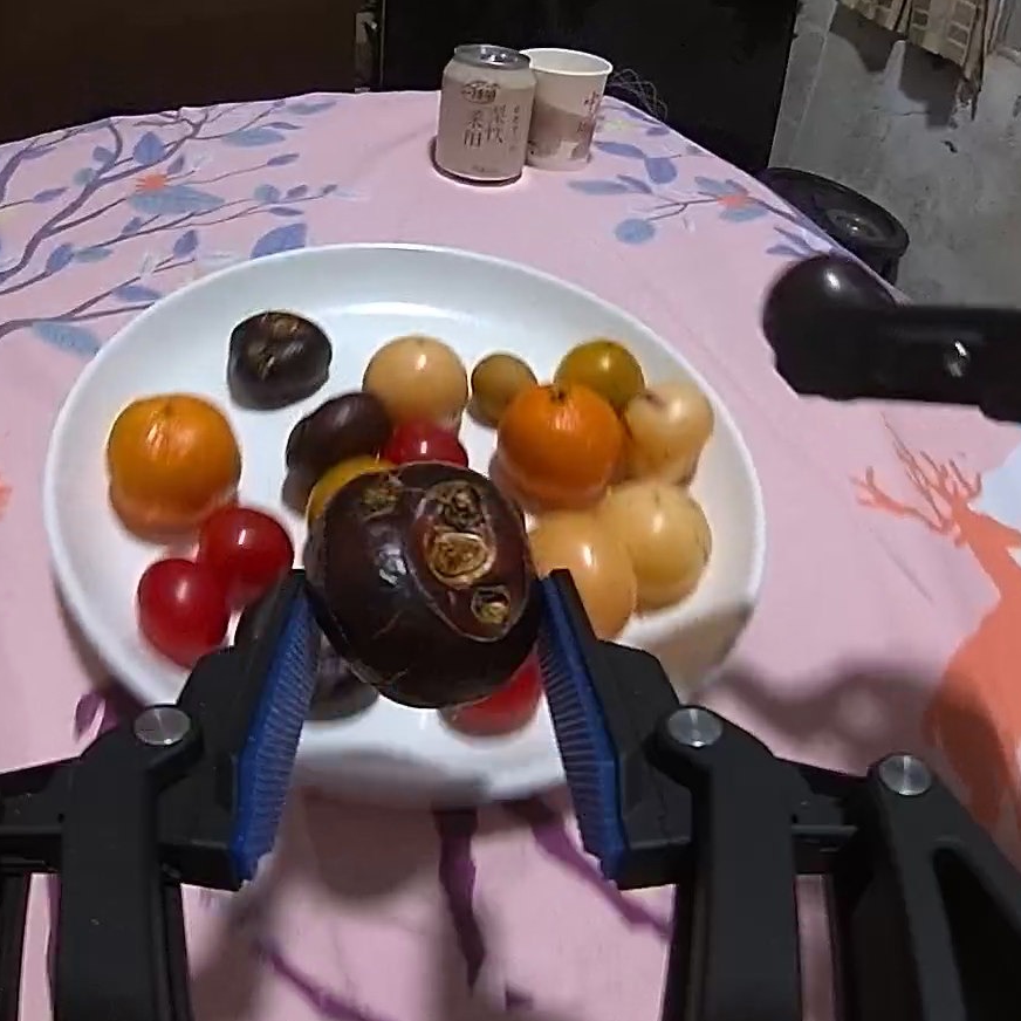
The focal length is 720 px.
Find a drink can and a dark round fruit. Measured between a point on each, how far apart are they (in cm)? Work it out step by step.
Drink can: at (485, 114), depth ≈ 45.9 cm
Dark round fruit: at (425, 580), depth ≈ 10.4 cm
Gap across the image ≈ 23.2 cm
Depth gap = 45.9 − 10.4 = 35.5 cm
Total distance = √(gap across the image² + depth gap²) = √(23.2² + 35.5²) = 42.4 cm
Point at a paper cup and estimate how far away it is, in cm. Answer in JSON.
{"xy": [568, 108], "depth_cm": 48.7}
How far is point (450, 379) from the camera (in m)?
0.273
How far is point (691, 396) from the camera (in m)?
0.259
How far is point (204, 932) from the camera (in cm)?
15.1
